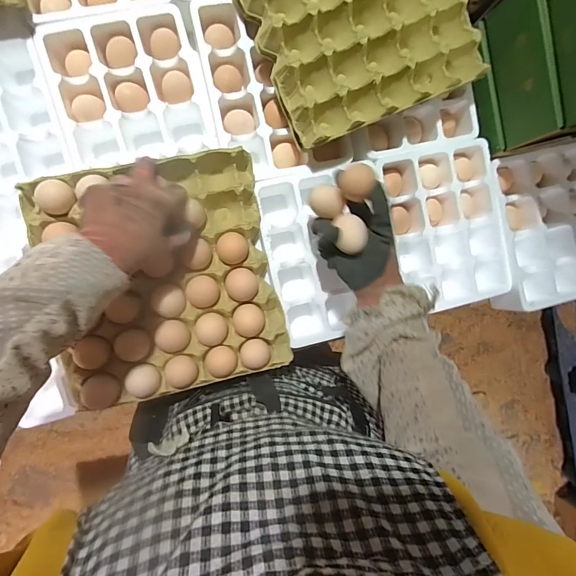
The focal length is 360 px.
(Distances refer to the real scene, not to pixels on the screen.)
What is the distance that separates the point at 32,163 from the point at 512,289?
28.67 inches

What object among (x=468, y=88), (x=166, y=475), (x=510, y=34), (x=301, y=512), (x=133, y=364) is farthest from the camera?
(x=468, y=88)

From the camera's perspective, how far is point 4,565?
20.6 centimetres

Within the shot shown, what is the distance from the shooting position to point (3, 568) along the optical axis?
8.06 inches

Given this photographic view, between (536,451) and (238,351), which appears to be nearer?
(238,351)

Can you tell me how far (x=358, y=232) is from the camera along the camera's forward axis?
40.9cm

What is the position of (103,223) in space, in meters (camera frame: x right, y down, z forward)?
(-0.174, -0.061, 0.332)

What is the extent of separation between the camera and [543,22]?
1.447ft

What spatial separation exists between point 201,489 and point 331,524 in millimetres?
88

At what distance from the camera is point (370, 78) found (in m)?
0.460

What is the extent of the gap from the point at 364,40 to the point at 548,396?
6.735 ft

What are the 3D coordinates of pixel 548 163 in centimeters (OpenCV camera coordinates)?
(43.5, -20.8, 60.5)

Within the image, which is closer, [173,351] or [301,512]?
[301,512]

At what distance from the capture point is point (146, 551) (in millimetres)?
202

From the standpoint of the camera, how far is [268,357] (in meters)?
0.476

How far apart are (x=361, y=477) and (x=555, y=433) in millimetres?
2207

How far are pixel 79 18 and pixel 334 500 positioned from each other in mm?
591

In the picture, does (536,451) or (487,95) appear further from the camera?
(536,451)

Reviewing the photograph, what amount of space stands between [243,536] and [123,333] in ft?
1.021

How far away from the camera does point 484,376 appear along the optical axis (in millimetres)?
1666

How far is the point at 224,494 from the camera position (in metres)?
0.227

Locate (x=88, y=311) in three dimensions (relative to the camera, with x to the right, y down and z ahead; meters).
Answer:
(-0.172, 0.020, 0.304)

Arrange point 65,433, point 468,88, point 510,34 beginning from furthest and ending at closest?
point 65,433, point 468,88, point 510,34
